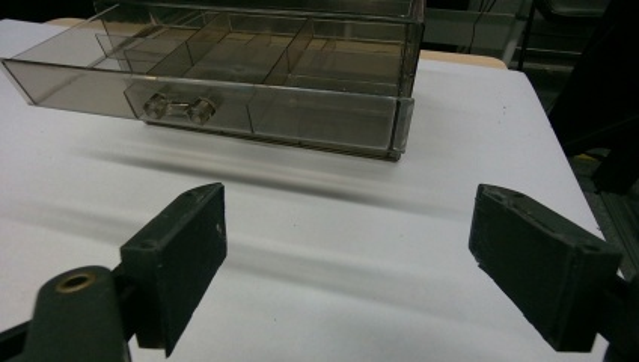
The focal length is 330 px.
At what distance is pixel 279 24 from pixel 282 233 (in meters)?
0.158

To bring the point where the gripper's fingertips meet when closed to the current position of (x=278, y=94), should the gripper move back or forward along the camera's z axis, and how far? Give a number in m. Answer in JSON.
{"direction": "forward", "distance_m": 0.042}

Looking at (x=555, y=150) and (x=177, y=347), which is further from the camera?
(x=555, y=150)

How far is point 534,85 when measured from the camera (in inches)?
70.42

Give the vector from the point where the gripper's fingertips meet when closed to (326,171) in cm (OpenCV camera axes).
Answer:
(-0.3, -1.4, 13.9)

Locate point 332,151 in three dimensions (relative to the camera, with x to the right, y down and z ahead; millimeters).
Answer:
(11, -24, 268)

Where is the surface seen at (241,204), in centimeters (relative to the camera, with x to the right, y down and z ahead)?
(-5.3, 1.6, 22.6)

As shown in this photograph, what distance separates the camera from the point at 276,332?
0.160 meters

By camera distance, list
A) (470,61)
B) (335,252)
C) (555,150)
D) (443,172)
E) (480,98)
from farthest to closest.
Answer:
(470,61)
(480,98)
(555,150)
(443,172)
(335,252)

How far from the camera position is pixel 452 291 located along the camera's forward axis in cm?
17.4

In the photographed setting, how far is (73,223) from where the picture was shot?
0.213 m

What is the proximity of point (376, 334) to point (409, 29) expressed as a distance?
6.76 inches

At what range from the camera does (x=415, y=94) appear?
0.344 metres

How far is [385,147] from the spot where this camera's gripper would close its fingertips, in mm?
61

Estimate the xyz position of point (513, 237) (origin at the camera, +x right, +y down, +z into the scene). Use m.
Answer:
(0.047, 0.014, 0.078)

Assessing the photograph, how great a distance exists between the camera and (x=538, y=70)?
1938mm

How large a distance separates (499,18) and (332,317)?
5.449 ft

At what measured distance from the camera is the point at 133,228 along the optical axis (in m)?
0.211

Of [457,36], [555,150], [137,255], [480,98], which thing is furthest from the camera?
[457,36]

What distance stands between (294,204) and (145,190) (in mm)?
110

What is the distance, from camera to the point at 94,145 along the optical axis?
282 mm

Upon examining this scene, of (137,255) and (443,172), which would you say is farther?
(443,172)

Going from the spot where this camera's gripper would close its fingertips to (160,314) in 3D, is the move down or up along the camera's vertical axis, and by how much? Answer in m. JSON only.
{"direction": "down", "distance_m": 0.020}

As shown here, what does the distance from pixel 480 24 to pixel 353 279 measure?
163.5 cm

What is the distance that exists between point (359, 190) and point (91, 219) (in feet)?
0.598

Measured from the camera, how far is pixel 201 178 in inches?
9.68

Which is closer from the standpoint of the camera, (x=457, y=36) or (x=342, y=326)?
(x=342, y=326)
